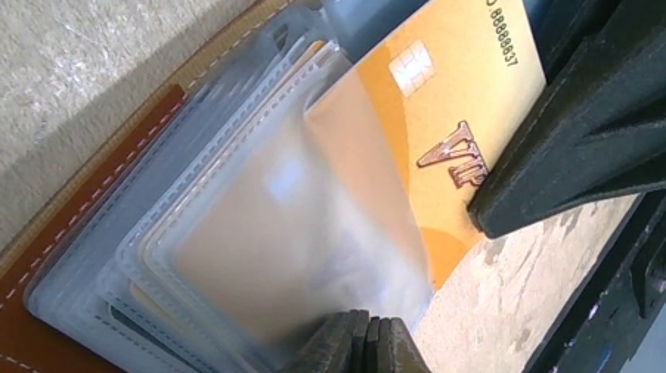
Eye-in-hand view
Within the frame, could more equal-width items be lined up side by side to the right of the card holder near (11,342) than to its left?
A: no
B: yes
Answer: B
If you pull the card holder near (11,342) toward the centre of the photo, on which side of it are you, right or left?
A: right
B: left
Answer: A
